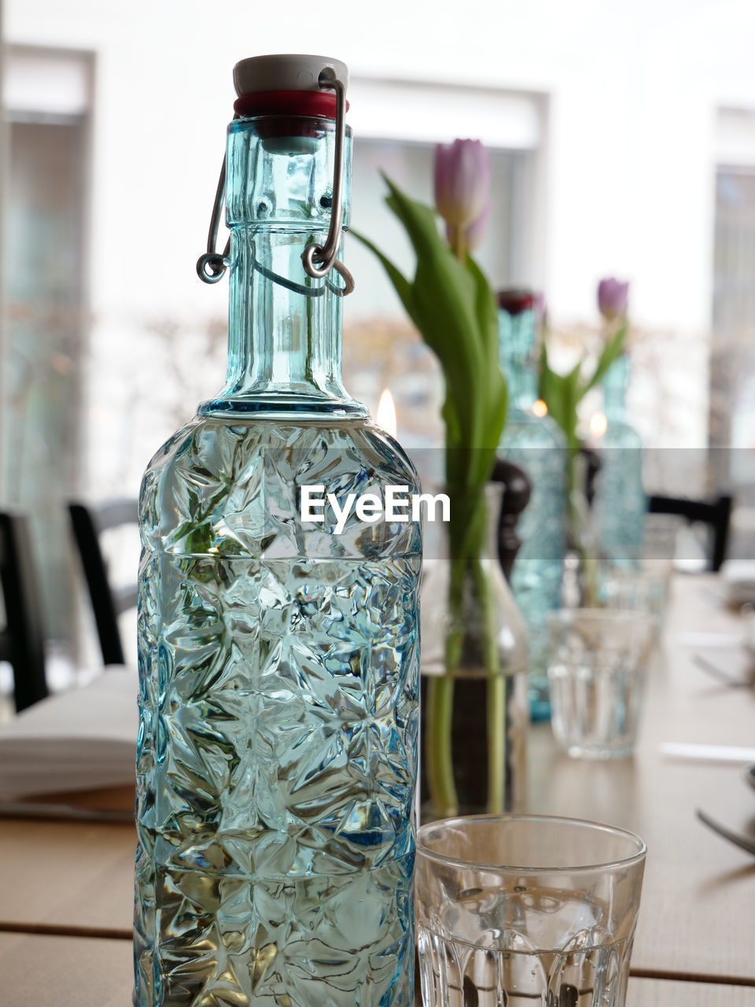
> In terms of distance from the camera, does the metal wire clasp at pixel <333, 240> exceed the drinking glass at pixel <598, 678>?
no
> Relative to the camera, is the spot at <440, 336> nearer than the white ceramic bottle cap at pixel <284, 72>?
no
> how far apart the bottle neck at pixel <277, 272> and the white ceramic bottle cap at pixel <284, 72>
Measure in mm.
59 millimetres
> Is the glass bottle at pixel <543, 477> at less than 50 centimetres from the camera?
no
